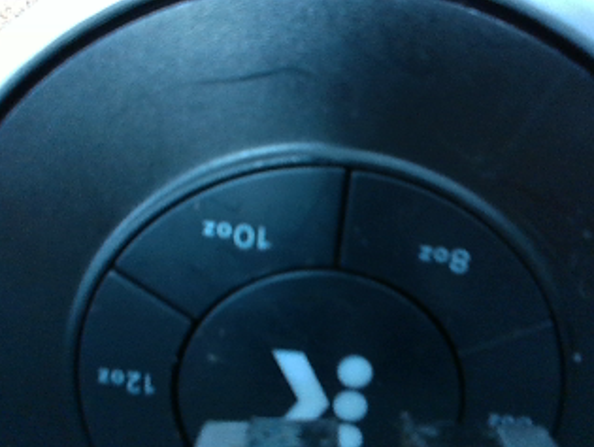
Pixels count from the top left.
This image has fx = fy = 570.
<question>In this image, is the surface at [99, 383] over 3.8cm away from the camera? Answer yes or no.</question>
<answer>yes</answer>
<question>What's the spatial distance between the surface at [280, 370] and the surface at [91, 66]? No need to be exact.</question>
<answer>4cm</answer>
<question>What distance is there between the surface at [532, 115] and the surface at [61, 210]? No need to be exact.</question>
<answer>6cm</answer>
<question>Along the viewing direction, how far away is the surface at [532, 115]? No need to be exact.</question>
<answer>7cm</answer>
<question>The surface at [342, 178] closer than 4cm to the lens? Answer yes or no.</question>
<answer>no</answer>
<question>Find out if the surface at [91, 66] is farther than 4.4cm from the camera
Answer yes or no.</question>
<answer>yes</answer>
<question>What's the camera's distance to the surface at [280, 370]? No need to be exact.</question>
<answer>8cm</answer>
